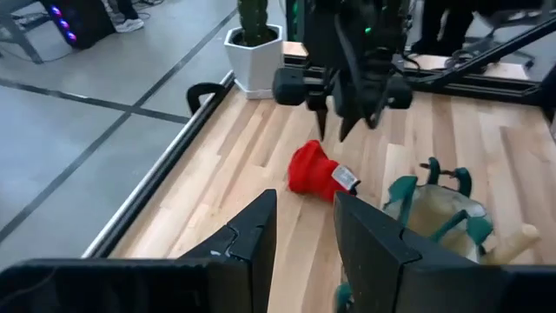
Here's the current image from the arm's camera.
viewer distance to the glove at (317,169) ... 18.8 inches
viewer distance to the point at (387,116) ... 25.4 inches
viewer distance to the point at (136,56) ... 106.5 inches
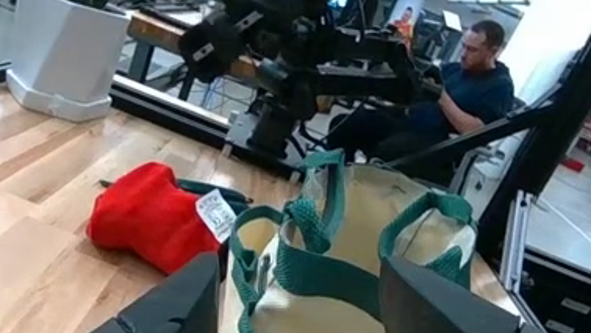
viewer distance to the point at (163,97) ... 32.7 inches
viewer distance to the point at (114,102) ... 29.3 inches
viewer distance to the point at (55,116) ... 24.3 inches
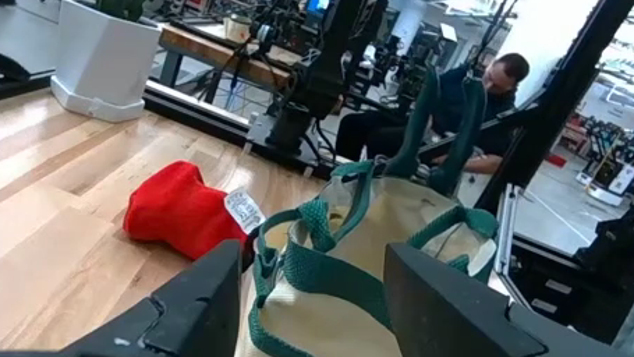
viewer distance to the small white tag at (241,209) ... 15.1 inches
viewer distance to the red glove at (179,208) ... 15.3 inches
viewer distance to the point at (232,41) ... 76.1 inches
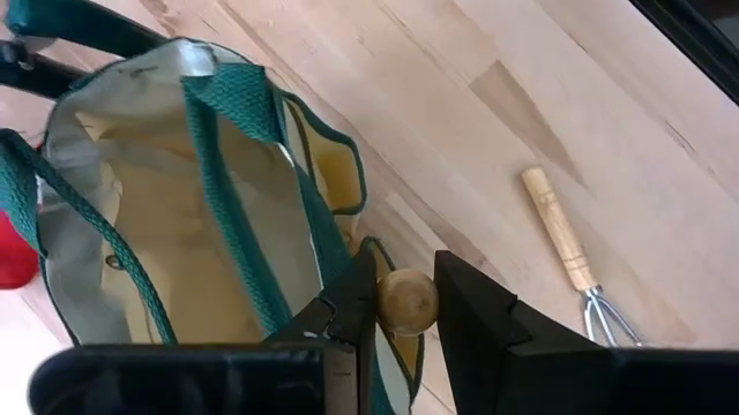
viewer distance to the point at (463,326) ... 3.2 inches
viewer distance to the wooden handle at (407,301) ... 3.5 inches
viewer distance to the point at (156,23) ... 11.4 inches
